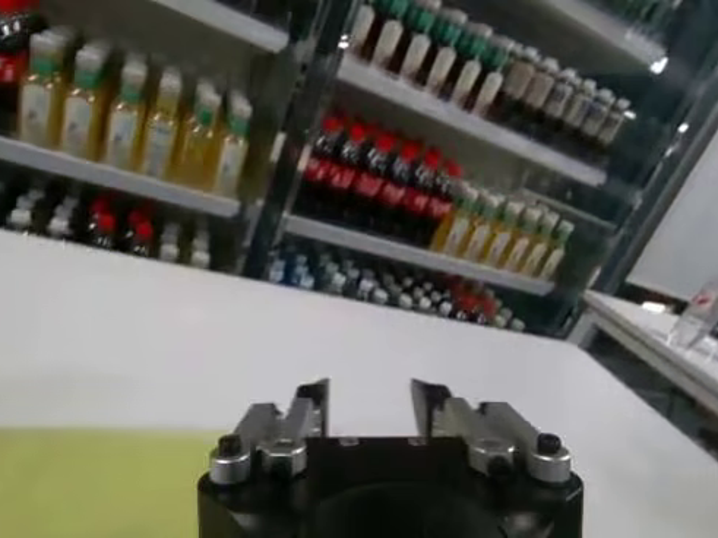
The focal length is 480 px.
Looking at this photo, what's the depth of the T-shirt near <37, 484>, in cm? Estimated at 26.0cm.
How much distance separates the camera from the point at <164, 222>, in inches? Estimated at 46.2in.
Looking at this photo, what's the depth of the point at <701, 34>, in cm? Its depth is about 129.8cm.
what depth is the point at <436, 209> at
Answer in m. Estimated at 1.248m.
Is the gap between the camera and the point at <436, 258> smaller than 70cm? no
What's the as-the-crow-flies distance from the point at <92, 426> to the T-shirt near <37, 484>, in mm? About 52mm, straight-line.
